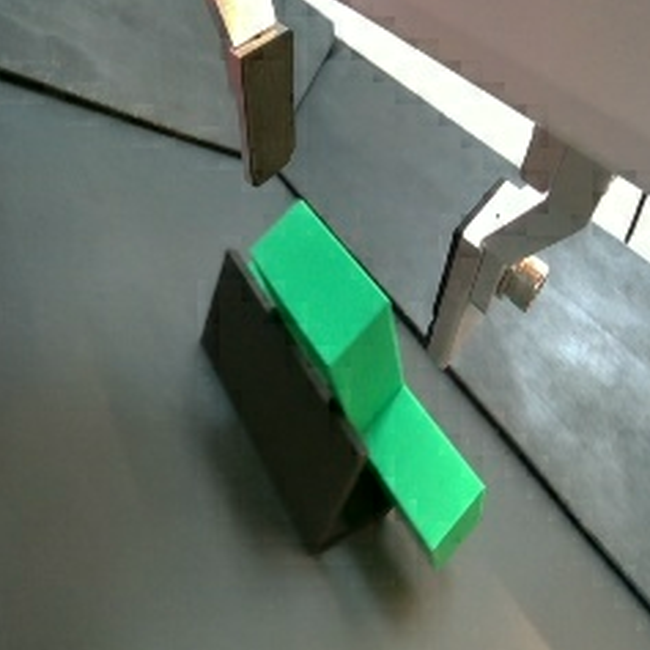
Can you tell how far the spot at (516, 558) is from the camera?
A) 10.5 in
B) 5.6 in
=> A) 10.5 in
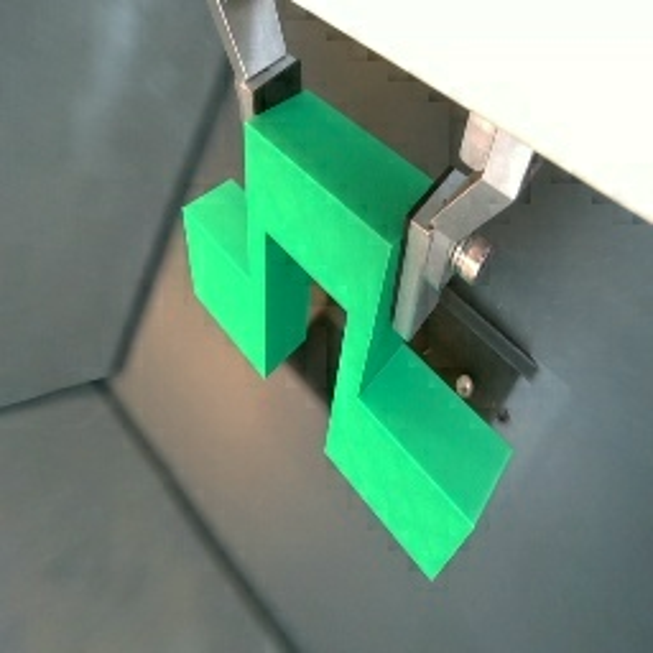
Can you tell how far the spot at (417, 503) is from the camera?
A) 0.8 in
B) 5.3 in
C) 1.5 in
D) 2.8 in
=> B) 5.3 in
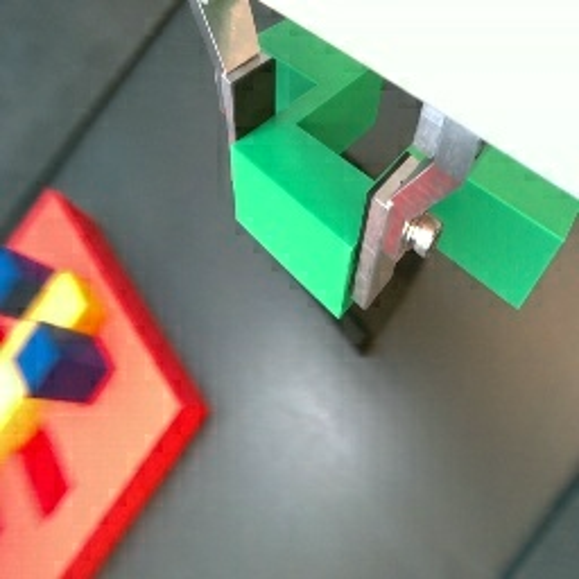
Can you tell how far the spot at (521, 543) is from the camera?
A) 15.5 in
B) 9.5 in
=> B) 9.5 in
